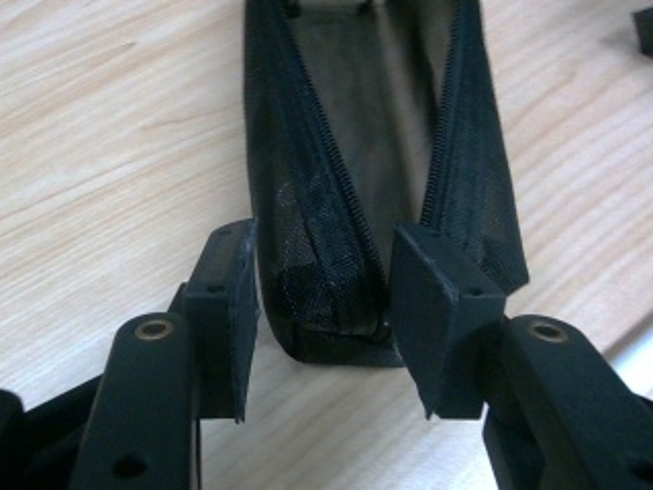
Input: How do the spot at <72, 423> and the spot at <447, 439> compare, which is closer to the camera?
Output: spot at <72, 423>
Input: How do the spot at <192, 233> and the spot at <586, 29> compare, which is closer to the camera?
Output: spot at <192, 233>
Input: How do the spot at <172, 141> and the spot at <21, 366> compare, which is closer to the camera?
Output: spot at <21, 366>
Input: I'd like the distance from the camera to the spot at <72, 101>. Answer in inches. No need to be exact. Number only.
Output: 8
Input: What is the distance between the spot at <192, 233> and the spot at <447, 439>, measured point to point? Answer in inches. No need to be exact. Number only.
Output: 5
